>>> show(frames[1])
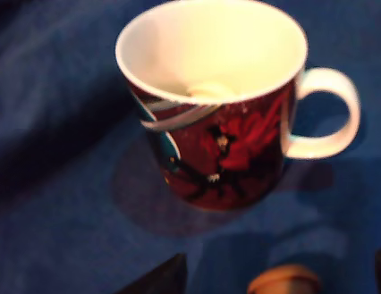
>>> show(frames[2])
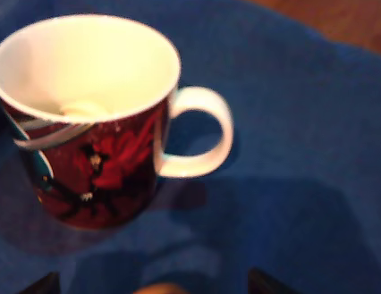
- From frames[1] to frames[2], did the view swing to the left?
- No
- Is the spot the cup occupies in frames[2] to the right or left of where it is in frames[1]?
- Left
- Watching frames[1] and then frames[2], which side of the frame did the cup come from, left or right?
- Right
